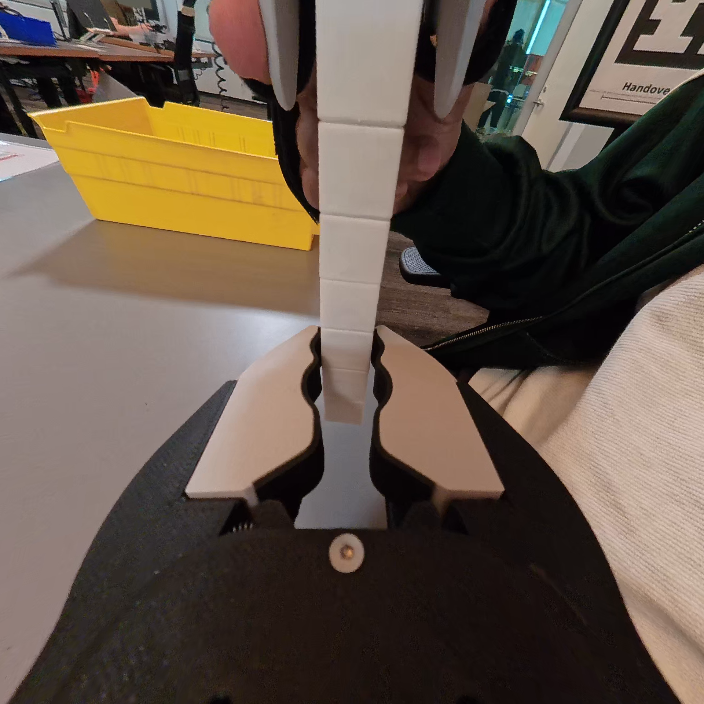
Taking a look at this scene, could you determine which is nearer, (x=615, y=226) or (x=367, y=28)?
(x=367, y=28)

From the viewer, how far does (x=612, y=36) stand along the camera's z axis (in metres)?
0.55

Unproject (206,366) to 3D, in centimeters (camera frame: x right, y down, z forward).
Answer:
(-11.3, 1.2, 23.0)

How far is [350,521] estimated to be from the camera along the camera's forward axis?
0.17 metres

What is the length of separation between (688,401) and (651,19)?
771 millimetres

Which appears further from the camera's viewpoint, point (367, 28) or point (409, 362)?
point (409, 362)

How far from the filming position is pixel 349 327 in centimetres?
10.8

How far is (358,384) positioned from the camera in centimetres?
12.6

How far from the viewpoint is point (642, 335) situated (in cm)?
19.3

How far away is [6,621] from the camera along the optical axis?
0.12 metres

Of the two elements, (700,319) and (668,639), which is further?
(700,319)

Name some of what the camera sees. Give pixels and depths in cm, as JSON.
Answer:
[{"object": "grey table", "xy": [95, 362], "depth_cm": 21.7}, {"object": "dark green sleeve", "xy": [552, 228], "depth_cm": 23.7}, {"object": "yellow bin", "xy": [171, 171], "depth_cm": 31.7}, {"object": "long white segmented bar", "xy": [354, 251], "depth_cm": 8.9}]

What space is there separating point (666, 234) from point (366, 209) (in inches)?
9.27

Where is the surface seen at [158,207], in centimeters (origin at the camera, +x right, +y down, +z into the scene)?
(-22.7, -17.0, 34.7)

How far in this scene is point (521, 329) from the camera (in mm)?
259

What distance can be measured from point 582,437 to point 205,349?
10.92 inches

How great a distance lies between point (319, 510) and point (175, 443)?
0.393 feet

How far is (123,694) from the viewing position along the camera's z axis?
0.04 metres
